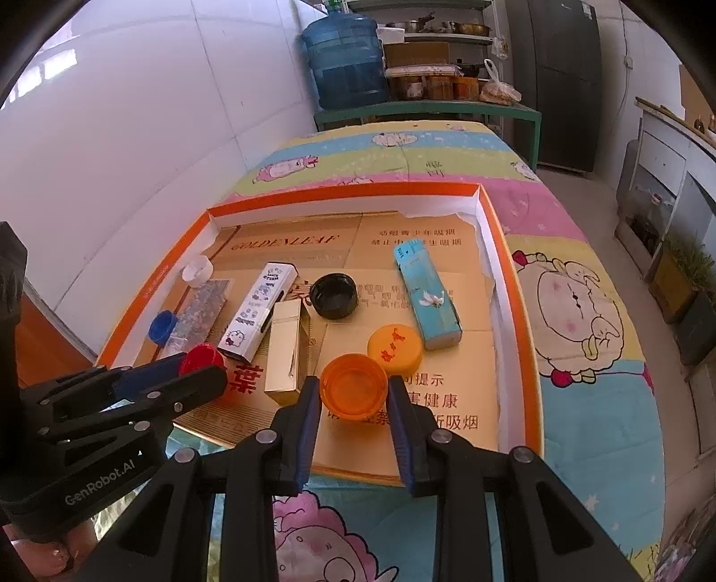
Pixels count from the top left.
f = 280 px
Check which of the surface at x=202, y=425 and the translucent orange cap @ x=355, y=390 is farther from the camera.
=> The surface at x=202, y=425 is farther.
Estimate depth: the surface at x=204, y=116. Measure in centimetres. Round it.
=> About 33 centimetres from the camera.
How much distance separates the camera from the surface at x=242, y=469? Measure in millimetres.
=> Looks like 63 millimetres.
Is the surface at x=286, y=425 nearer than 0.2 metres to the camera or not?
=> yes
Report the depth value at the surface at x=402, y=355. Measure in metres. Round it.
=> Roughly 0.14 metres from the viewpoint.
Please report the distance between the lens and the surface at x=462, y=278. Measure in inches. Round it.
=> The surface at x=462, y=278 sits about 7 inches away.
